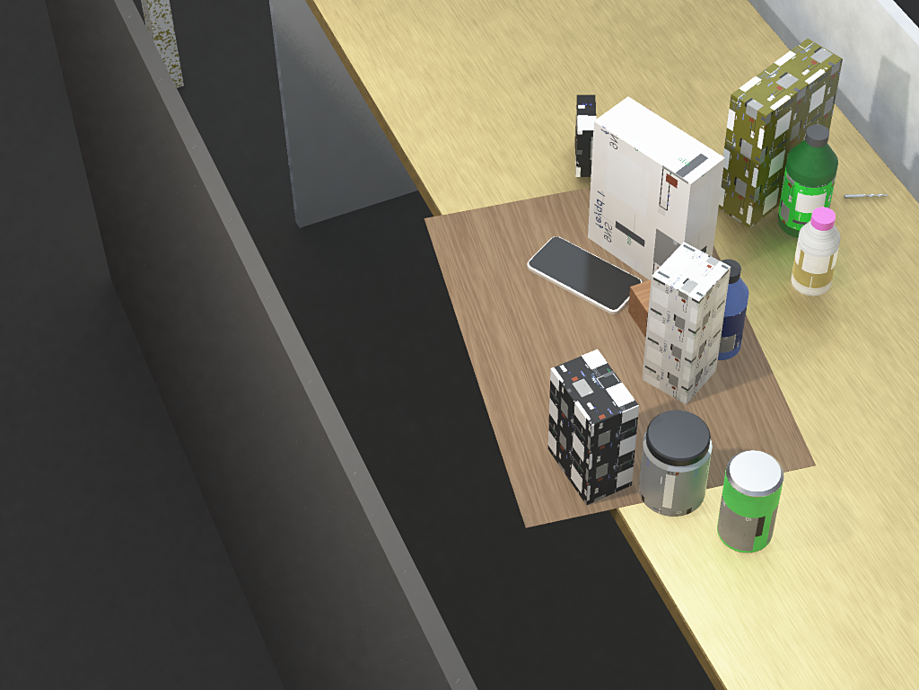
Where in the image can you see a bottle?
[807, 180]

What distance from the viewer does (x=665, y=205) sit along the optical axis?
2.342 metres

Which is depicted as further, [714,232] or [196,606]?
[196,606]

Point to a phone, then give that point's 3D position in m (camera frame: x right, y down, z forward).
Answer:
[583, 274], at (0.166, -0.094, 2.462)

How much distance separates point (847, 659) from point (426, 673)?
0.641 meters

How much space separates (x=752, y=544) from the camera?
2164mm

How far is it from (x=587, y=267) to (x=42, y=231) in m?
1.406

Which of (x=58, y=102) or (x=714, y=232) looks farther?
(x=58, y=102)

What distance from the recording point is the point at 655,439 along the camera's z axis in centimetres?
214.8

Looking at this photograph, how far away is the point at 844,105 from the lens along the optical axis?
9.111ft

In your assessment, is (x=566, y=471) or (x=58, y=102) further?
(x=58, y=102)

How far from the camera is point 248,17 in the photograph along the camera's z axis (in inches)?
153.04

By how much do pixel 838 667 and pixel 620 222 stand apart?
0.670 m

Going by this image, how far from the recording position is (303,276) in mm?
3407

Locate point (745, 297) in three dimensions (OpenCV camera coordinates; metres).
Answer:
(0.357, -0.059, 2.304)

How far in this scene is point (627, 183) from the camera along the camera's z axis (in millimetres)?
2376

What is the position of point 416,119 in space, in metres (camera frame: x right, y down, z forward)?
(-0.062, -0.326, 2.675)

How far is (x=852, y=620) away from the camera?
2120 mm

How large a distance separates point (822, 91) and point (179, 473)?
50.88 inches
